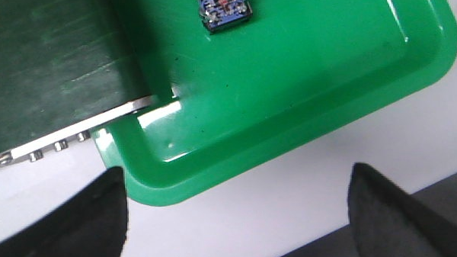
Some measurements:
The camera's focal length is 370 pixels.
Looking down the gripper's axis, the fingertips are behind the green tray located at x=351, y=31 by 7.5 in.
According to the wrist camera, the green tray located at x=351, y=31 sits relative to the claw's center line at 0.5 in up.
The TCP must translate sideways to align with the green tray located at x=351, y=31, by 3.3 in to the right.
